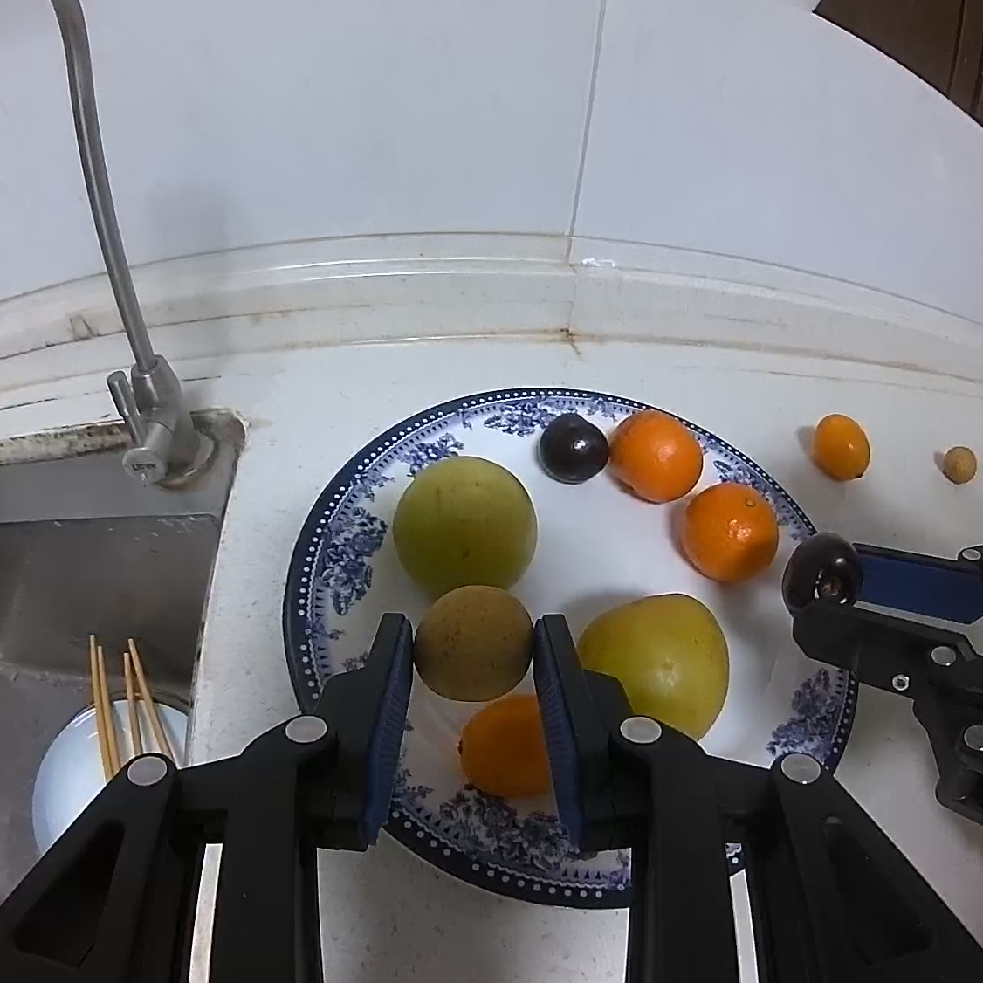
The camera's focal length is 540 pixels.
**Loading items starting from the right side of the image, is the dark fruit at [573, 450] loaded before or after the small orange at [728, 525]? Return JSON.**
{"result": "after"}

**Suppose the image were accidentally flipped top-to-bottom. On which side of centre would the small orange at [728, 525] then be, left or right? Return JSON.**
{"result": "right"}

